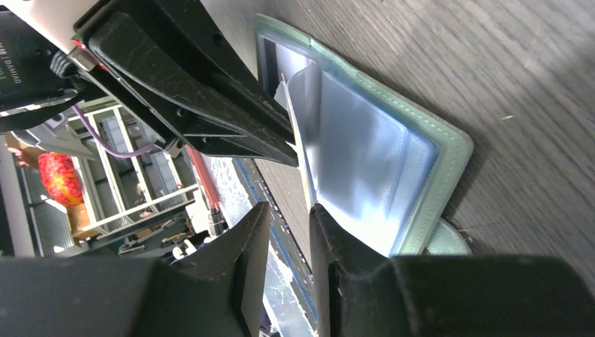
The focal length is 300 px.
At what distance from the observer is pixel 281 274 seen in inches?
18.01

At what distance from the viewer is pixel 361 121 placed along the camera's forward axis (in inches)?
5.21

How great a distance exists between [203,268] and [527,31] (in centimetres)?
9.9

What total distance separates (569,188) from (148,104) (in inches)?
7.33

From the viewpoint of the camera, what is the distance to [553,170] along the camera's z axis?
0.267 feet

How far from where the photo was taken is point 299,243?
325 mm

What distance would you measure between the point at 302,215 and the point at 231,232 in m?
0.19

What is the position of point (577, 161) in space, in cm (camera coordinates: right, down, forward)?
(7.2, -0.3, 7.6)

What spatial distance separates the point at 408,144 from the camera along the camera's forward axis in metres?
0.11

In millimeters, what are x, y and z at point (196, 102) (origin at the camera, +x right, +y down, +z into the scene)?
(-52, -38, 163)

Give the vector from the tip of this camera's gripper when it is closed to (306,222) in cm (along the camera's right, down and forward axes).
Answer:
(1.4, 2.8, 13.1)

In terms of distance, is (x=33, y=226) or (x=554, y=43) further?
(x=33, y=226)

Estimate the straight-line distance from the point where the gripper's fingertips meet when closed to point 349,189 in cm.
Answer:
3.6

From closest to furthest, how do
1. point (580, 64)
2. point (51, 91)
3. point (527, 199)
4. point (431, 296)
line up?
1. point (431, 296)
2. point (580, 64)
3. point (527, 199)
4. point (51, 91)

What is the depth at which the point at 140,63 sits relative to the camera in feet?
0.49

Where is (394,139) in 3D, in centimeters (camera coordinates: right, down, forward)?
(4.0, -1.3, 11.9)

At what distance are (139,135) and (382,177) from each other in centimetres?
452.0

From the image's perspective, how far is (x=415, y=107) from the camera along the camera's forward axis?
107 millimetres

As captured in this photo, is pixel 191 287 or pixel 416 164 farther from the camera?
pixel 416 164

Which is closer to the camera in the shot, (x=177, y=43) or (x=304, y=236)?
(x=177, y=43)

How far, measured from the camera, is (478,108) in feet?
0.31

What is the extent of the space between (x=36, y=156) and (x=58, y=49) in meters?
4.77

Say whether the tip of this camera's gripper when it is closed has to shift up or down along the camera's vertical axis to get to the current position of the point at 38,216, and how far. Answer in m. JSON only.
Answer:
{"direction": "down", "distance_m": 0.526}

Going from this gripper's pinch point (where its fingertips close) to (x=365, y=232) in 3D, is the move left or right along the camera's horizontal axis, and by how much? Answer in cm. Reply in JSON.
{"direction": "right", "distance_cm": 4.2}

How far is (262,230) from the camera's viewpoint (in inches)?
4.49

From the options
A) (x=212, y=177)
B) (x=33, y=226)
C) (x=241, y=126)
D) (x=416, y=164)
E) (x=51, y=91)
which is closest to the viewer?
(x=416, y=164)

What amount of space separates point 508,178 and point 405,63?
53 mm
